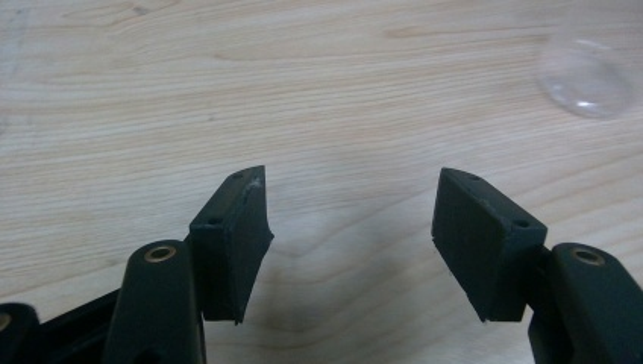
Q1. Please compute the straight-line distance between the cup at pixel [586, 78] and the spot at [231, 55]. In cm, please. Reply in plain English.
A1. distance from the cup at pixel [586, 78] to the spot at [231, 55] is roughly 18.2 centimetres

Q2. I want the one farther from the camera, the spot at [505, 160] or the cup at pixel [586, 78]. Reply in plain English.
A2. Seen from the camera, of the spot at [505, 160] and the cup at pixel [586, 78] the further one is the cup at pixel [586, 78].

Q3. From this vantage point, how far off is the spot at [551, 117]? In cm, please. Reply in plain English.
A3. The spot at [551, 117] lies at roughly 15.3 centimetres from the camera.

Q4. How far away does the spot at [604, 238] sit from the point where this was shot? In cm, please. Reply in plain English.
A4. Seen from the camera, the spot at [604, 238] lies at a depth of 12.5 centimetres.

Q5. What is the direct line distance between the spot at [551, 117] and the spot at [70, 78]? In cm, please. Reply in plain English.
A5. distance from the spot at [551, 117] to the spot at [70, 78] is roughly 23.5 centimetres

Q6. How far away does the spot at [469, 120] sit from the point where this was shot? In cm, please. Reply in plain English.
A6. Judging by eye, the spot at [469, 120] is 15.2 centimetres from the camera.

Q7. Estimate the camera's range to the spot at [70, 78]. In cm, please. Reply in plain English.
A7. The depth of the spot at [70, 78] is 16.3 centimetres.

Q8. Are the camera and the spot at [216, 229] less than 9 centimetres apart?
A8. yes

